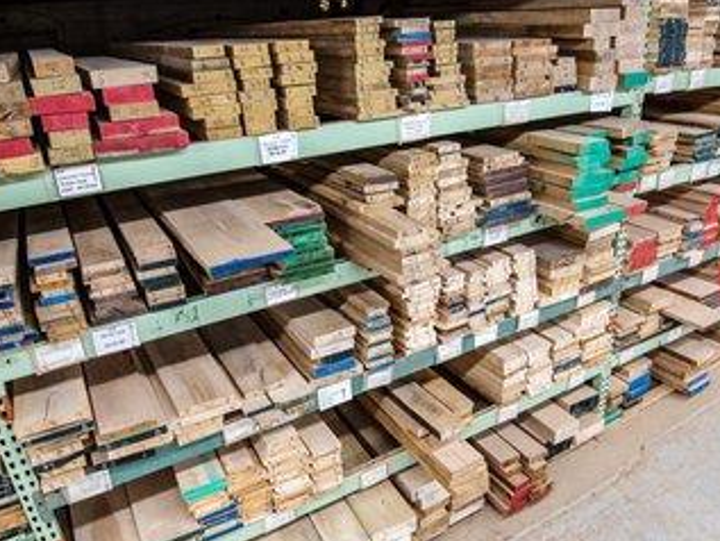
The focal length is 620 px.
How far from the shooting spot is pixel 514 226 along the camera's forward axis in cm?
258

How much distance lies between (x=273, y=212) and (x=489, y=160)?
897mm

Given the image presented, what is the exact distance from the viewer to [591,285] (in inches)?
114

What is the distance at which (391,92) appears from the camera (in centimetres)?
205

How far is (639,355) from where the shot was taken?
3.61 m

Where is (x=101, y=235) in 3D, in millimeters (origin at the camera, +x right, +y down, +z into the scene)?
(-836, -111, 2082)

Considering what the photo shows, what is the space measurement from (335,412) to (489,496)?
2.87 ft

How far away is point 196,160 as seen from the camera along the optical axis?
181 cm

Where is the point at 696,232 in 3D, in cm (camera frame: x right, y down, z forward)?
(191, -21, 337)

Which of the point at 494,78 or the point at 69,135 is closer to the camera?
the point at 69,135

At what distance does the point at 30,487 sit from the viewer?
1.98 metres

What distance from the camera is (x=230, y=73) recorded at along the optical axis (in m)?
1.82

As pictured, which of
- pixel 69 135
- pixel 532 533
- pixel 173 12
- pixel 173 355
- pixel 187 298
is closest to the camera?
pixel 69 135

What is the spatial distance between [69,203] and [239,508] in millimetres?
1322

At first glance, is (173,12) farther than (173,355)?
Yes

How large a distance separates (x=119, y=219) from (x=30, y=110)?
0.65 metres

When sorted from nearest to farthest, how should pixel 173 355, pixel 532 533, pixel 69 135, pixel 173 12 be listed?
1. pixel 69 135
2. pixel 173 355
3. pixel 532 533
4. pixel 173 12

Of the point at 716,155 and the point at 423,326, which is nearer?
the point at 423,326

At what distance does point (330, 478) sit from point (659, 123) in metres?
2.35

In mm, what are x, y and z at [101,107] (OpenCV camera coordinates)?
(-730, -460, 1829)

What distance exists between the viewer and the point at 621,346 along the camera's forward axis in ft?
11.0

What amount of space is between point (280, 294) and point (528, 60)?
4.20ft

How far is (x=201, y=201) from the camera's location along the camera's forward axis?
2.34 m
